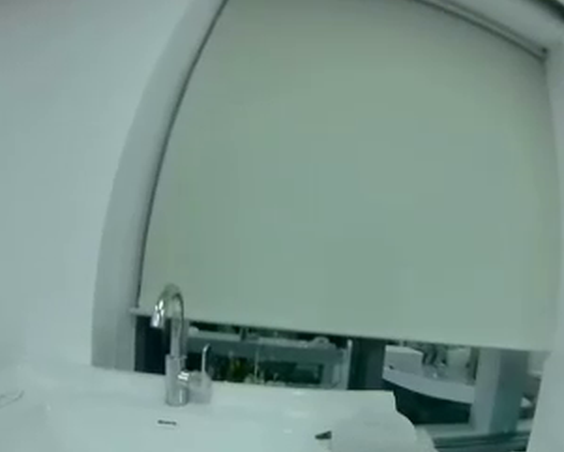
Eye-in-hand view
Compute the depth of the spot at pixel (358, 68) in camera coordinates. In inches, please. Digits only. 40.6
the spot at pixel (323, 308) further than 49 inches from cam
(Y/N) N
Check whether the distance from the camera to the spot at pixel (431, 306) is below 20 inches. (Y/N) N
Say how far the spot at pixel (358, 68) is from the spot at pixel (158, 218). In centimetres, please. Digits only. 85.3
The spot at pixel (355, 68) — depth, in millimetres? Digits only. 1032
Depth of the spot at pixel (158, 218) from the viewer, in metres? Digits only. 0.898
